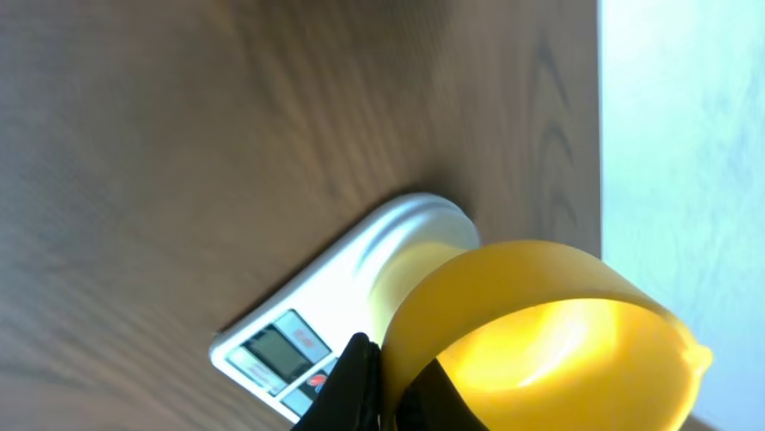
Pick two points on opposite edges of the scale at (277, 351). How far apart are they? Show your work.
Real span ≈ 20.9 cm
Opposite edges: (246, 388), (450, 201)
Span in the image = √((450 - 246)² + (388 - 201)²) = 277 px
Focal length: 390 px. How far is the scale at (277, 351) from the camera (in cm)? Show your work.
Distance = focal length · real span / span in the image = 390 · 20.9 / 277 = 29.4 cm
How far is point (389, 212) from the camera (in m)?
0.29
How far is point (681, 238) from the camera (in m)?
0.52
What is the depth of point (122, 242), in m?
0.21
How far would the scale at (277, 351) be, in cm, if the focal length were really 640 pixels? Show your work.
Distance = focal length · real span / span in the image = 640 · 20.9 / 277 = 48.3 cm
